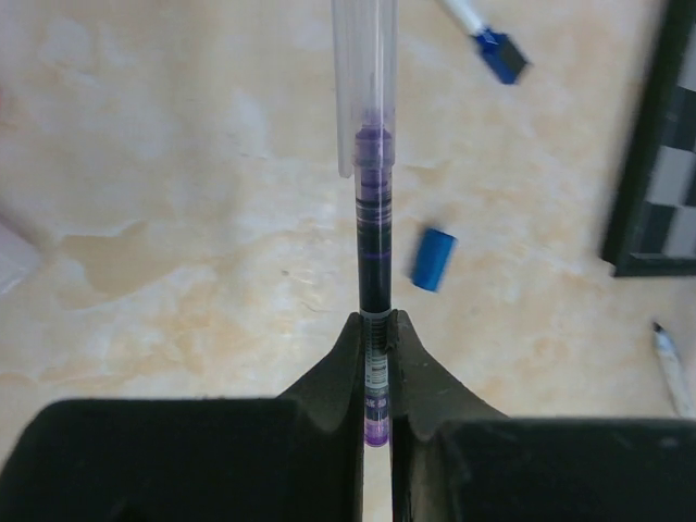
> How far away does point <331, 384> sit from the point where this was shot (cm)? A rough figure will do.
about 9 centimetres
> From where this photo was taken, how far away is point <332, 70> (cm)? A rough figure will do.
about 21 centimetres
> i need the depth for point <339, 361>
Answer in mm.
about 102 millimetres
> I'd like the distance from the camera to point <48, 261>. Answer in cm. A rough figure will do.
about 19 centimetres
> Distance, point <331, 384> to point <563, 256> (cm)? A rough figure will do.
about 26 centimetres
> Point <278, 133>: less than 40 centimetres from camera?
yes
